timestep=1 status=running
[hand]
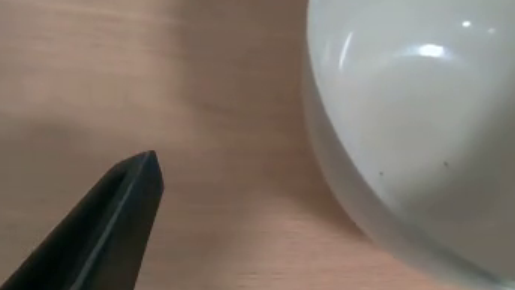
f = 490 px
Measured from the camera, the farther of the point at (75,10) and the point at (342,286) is the point at (75,10).
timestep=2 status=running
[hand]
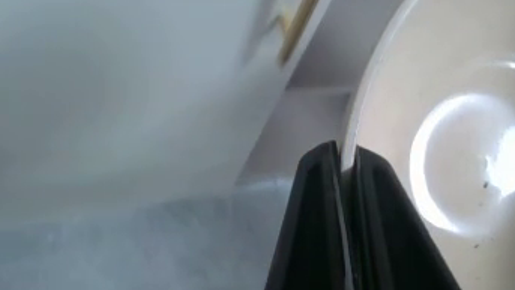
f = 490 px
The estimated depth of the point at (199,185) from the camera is 763 mm.
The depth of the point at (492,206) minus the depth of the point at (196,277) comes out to -676 mm.
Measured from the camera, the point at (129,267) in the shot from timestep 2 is 816 mm away.
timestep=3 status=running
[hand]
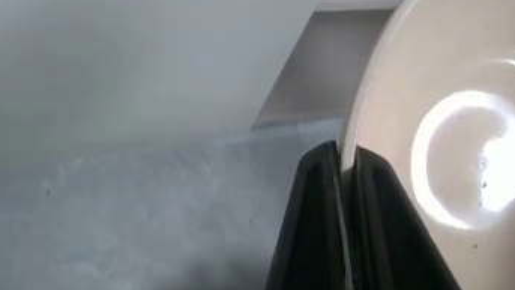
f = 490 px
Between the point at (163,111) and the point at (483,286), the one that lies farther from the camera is the point at (163,111).
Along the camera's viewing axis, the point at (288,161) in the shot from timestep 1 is 191 mm out.
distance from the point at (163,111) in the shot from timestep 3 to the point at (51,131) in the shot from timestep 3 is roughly 120 mm
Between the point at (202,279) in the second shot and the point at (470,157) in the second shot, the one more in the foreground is the point at (470,157) in the second shot.
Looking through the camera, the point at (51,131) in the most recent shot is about 563 mm away.
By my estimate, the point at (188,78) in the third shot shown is 513 mm from the camera.
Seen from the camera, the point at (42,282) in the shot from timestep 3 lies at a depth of 666 mm.
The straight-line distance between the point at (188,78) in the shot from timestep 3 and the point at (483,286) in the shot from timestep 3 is 396 mm.
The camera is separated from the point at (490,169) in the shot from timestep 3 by 169 mm.
